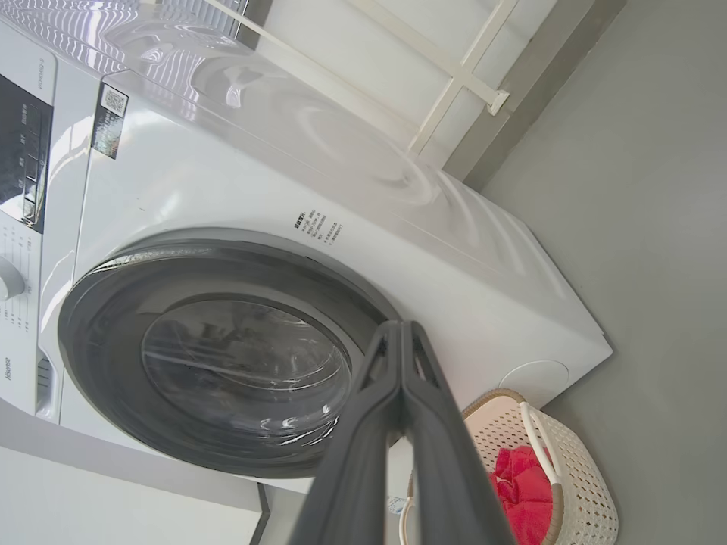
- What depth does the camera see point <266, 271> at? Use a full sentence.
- The distance between the lens and point <266, 271> is 391 mm.
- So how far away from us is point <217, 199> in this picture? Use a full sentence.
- From the lens, point <217, 199> is about 395 mm away.
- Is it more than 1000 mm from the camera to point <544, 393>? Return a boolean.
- False
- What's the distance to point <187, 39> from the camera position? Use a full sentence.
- The camera's distance to point <187, 39> comes out to 540 mm.
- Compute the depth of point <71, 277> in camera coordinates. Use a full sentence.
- Relative to the camera, point <71, 277> sits at a depth of 460 mm.
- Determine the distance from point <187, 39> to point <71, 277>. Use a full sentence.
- The distance separating point <187, 39> and point <71, 277> is roughly 366 mm.
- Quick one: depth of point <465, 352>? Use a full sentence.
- Relative to the camera, point <465, 352> sits at a depth of 491 mm.
